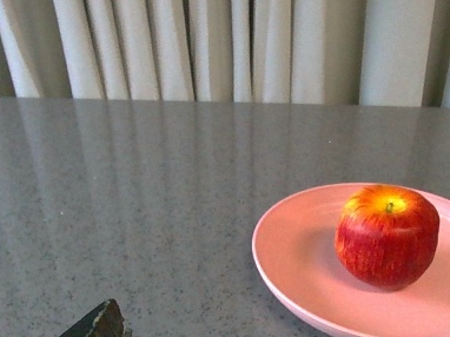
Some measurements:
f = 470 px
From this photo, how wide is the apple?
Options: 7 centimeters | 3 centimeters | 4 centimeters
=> 7 centimeters
